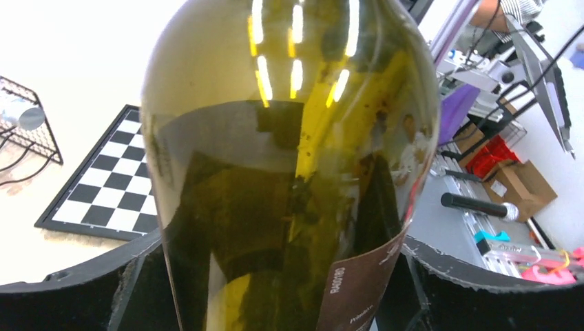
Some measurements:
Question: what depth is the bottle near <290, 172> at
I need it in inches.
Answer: 2.5 in.

